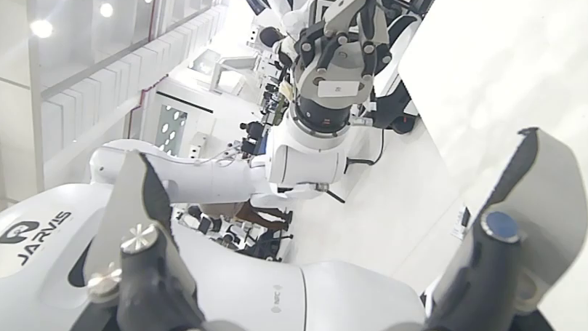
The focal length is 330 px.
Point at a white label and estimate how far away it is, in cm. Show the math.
Location: (330, 87)
Edges: (317, 88), (358, 88)
Size in the image = 358 - 317 = 41 px
Real size ≈ 3.9 cm
Distance from the camera = focal length * real size / size in the image = 330 * 3.9 / 41 = 31.4 cm
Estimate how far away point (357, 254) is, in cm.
247.0
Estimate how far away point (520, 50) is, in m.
0.370
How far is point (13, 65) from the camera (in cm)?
314.0
